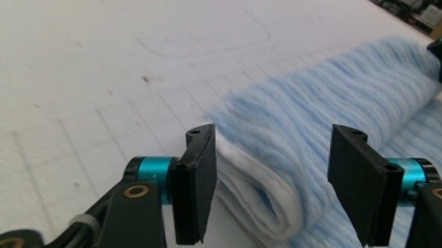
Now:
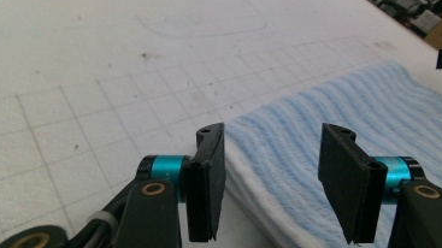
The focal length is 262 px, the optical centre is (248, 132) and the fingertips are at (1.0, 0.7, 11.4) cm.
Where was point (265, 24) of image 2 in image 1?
[268, 35]
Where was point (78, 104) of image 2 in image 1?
[78, 137]
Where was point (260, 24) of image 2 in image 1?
[263, 36]
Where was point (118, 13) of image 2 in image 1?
[118, 37]
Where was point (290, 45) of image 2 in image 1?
[296, 55]
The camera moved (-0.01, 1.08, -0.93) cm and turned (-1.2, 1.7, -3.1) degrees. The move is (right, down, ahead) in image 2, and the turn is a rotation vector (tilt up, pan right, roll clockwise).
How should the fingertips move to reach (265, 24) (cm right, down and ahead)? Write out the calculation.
In image 1: (268, 35)
Lens distortion: small
With the camera's turn undone = (268, 35) rotated by (1.2, -1.7, 3.1) degrees = (266, 30)
Disparity in y = 30 - 24 = 6 px, too small to triangulate
Depth by eye ≈ 29.5 cm
Right of the camera = (x - centre x) * depth / focal length = (265 - 248) * 29.5 / 262 = 1.9 cm
Down from the camera = (y - centre y) * depth / focal length = (24 - 132) * 29.5 / 262 = -12.2 cm
Offset = (right, down, depth) - fingertips = (1.9, -12.2, 29.5) - (1.0, 0.7, 11.4) = (0.9, -12.9, 18.1) cm
Between the fingers? no
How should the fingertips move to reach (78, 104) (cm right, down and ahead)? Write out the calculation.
In image 1: (78, 137)
Lens distortion: small
With the camera's turn undone = (78, 137) rotated by (1.2, -1.7, 3.1) degrees = (67, 122)
Disparity in y = 122 - 104 = 18 px
Pixels from centre = 122 - 132 = -10 px
Depth = (focal length * move down - pixels from centre * move ahead) / disparity = (262 * 1.08 - (-10) * (-0.93)) / 18 = (282.96 - 9.3) / 18 = 273.66 / 18 = 15.2 cm
Right of the camera = (x - centre x) * depth / focal length = (78 - 248) * 15.2 / 262 = -9.9 cm
Down from the camera = (y - centre y) * depth / focal length = (104 - 132) * 15.2 / 262 = -1.6 cm
Offset = (right, down, depth) - fingertips = (-9.9, -1.6, 15.2) - (1.0, 0.7, 11.4) = (-10.9, -2.3, 3.8) cm
Between the fingers? no
